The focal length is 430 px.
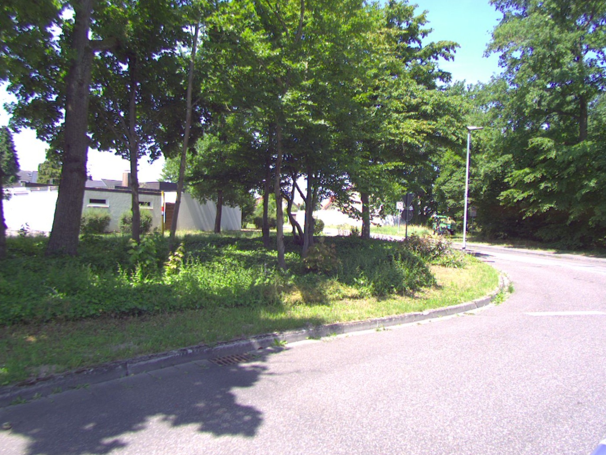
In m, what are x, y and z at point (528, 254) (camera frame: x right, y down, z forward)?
(11.60, 1.32, 23.46)

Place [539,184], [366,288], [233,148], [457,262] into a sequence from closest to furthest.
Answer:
[366,288]
[457,262]
[233,148]
[539,184]

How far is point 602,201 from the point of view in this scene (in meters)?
23.9

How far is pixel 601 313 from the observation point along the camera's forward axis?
316 inches

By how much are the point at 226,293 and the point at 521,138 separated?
2623 cm

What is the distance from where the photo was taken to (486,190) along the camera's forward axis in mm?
30774

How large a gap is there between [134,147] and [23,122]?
395cm

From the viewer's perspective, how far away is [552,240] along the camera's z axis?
90.4ft

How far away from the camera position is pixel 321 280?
319 inches

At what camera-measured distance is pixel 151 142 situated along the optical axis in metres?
15.0

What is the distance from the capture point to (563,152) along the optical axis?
24.0 m

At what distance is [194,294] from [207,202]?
2320cm

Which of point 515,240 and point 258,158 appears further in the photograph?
point 515,240

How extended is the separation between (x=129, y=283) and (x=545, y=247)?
85.0 ft

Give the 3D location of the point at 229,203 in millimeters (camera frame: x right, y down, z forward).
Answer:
(-4706, -1428, 27067)

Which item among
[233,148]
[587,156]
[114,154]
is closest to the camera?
[114,154]

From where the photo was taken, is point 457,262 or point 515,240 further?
point 515,240

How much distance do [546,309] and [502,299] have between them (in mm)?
882

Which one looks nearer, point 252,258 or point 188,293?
point 188,293

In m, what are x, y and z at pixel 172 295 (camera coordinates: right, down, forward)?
(-2.04, 1.02, 6.61)

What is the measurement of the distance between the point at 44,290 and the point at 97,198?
18.7 meters

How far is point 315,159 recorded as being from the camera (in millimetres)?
9698

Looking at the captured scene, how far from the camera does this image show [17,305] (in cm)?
531
